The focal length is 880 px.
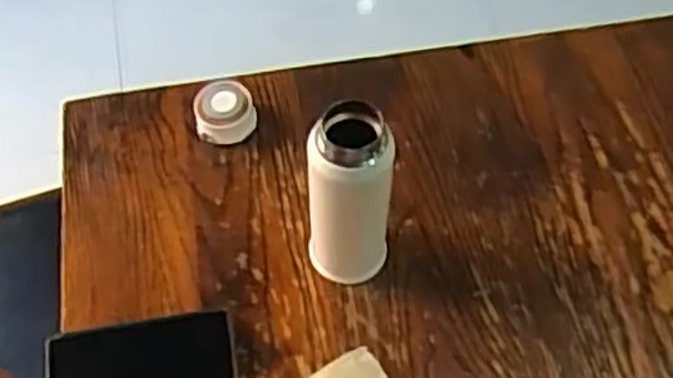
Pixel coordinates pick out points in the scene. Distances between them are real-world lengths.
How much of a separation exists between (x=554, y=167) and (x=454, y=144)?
0.316 ft

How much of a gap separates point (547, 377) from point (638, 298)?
0.113m

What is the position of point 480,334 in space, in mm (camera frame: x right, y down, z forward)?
(124, 126, 774)

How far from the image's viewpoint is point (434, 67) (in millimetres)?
912

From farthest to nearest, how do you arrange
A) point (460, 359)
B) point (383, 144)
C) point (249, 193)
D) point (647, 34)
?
point (647, 34) > point (249, 193) > point (460, 359) > point (383, 144)

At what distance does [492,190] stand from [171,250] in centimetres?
30.7

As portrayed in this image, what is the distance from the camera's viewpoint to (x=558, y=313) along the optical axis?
0.785 meters

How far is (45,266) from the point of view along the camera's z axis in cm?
107.2

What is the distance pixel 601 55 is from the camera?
36.49 inches

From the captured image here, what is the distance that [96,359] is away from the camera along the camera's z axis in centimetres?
75.4

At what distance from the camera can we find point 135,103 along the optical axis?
90.4cm

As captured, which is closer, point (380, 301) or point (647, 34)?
point (380, 301)

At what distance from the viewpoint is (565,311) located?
30.89 inches

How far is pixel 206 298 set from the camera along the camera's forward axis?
2.592 feet

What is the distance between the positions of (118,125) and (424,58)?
32.0 centimetres

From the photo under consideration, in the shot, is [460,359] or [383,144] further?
[460,359]

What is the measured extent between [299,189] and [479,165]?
17.4cm

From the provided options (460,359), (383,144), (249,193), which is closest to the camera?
(383,144)

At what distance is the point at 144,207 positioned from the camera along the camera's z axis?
0.840m

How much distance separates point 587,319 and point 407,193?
196 mm

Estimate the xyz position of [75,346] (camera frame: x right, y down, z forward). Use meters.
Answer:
(-0.229, 0.138, 0.758)

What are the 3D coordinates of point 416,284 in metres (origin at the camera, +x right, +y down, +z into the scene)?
(0.072, 0.086, 0.803)

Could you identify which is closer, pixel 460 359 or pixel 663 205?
pixel 460 359
